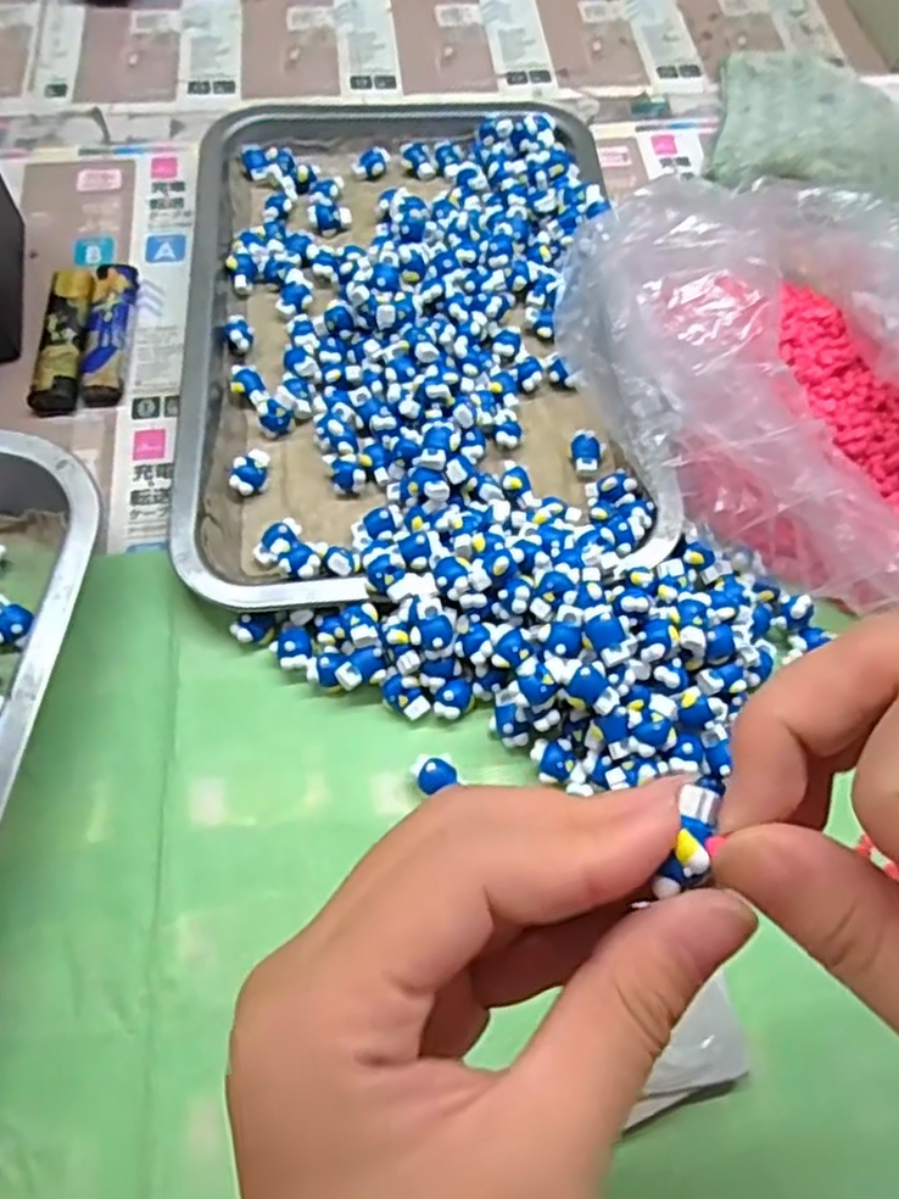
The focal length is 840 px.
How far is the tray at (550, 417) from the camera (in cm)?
40.4
